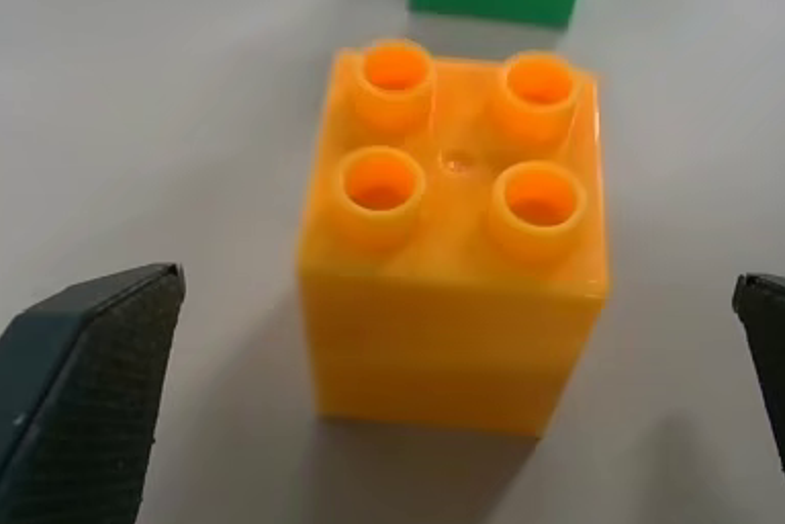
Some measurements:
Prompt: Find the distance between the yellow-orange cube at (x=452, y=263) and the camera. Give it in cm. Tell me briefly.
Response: The depth of the yellow-orange cube at (x=452, y=263) is 8.8 cm.

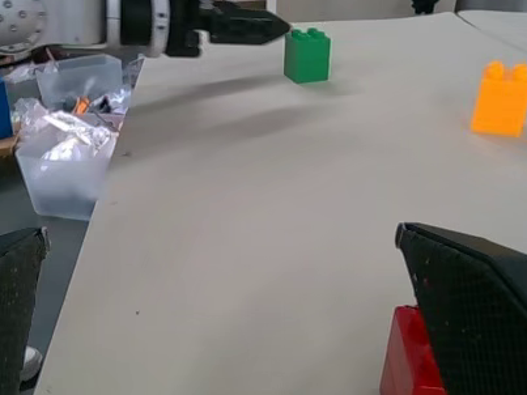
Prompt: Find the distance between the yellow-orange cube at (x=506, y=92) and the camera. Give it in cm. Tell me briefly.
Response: The depth of the yellow-orange cube at (x=506, y=92) is 34.4 cm.

